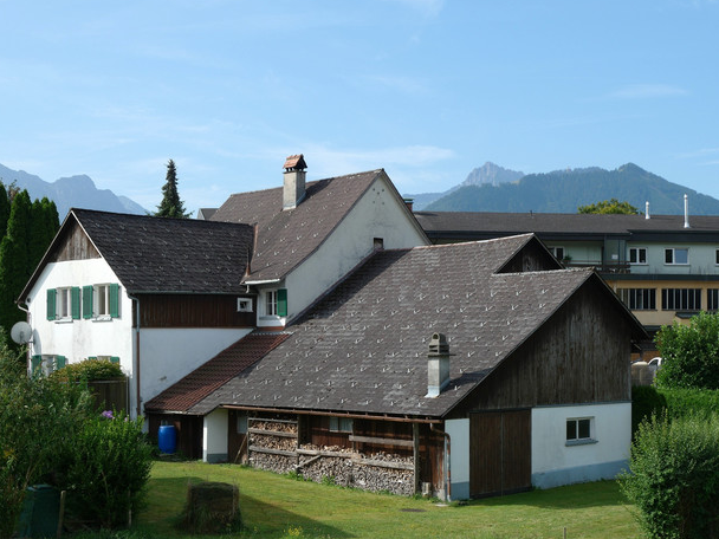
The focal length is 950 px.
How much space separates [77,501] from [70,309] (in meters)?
20.2

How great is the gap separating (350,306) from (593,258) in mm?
40449

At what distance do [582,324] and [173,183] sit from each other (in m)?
55.3

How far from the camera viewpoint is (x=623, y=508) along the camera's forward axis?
24546 millimetres

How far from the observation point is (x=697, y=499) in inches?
755

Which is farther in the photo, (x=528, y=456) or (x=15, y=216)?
(x=15, y=216)

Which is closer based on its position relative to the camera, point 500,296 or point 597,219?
point 500,296

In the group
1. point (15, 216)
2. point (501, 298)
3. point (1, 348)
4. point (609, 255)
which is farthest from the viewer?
point (609, 255)

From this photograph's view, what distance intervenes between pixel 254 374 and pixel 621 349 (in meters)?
12.5

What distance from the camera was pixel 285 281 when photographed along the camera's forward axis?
36144 millimetres

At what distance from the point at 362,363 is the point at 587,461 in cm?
770

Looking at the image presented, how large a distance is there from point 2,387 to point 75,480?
8.93 feet

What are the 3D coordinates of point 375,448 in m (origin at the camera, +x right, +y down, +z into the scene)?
(0.46, 5.21, 27.60)

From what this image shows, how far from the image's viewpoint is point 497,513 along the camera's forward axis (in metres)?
24.0

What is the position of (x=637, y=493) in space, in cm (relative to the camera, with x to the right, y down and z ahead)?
(576, 463, 1964)

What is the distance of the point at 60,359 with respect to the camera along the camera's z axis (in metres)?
39.7

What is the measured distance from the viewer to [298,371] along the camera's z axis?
31.7 metres

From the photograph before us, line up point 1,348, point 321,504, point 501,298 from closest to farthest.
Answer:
point 1,348 < point 321,504 < point 501,298

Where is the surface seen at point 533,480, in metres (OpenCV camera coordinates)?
(5.14, 6.22, 27.98)

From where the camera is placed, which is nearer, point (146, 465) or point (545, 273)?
point (146, 465)

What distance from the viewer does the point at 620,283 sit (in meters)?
70.1

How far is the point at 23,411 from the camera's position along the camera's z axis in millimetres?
19228

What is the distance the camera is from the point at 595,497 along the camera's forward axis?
26.7 meters
